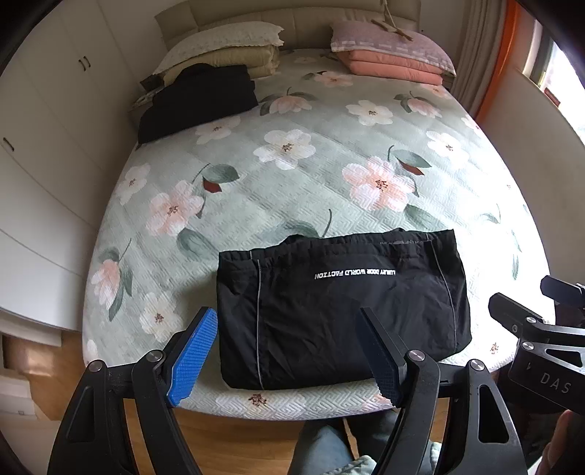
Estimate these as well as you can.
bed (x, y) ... [292, 175]
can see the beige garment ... N
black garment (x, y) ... [340, 311]
